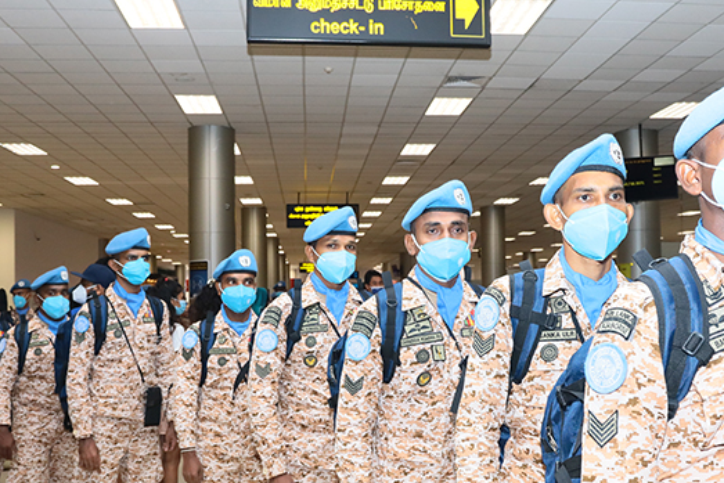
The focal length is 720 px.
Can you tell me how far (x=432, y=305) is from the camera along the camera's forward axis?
2.73 metres

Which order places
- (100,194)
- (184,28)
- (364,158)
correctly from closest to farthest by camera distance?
(184,28), (364,158), (100,194)

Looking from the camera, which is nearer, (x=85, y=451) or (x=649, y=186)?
(x=85, y=451)

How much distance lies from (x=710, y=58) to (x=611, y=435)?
8429 mm

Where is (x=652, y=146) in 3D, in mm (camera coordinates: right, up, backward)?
(4788, 1565, -11718)

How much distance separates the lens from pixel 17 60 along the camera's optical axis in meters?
8.66

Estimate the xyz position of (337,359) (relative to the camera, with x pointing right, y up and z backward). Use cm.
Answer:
(-10, -50, -306)

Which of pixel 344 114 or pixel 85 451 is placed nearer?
pixel 85 451

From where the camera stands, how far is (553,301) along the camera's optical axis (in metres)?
2.03

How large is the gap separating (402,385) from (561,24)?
19.0ft

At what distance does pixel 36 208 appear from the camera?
66.1ft

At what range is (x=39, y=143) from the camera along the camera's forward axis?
12.7 metres

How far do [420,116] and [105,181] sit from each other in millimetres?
8385

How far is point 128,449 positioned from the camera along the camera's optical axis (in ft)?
14.5

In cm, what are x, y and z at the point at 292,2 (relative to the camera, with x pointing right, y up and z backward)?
(-46, 163, -513)

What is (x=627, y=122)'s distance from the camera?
1133 cm

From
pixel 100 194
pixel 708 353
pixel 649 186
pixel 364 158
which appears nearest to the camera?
pixel 708 353

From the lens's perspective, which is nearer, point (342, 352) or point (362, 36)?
point (342, 352)

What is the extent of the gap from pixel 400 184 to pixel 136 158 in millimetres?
6116

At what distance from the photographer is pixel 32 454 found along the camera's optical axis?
4.90 meters

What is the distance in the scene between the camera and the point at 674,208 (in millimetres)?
21096

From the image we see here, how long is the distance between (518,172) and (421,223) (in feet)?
43.9

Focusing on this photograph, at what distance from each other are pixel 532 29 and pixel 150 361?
5.18 m
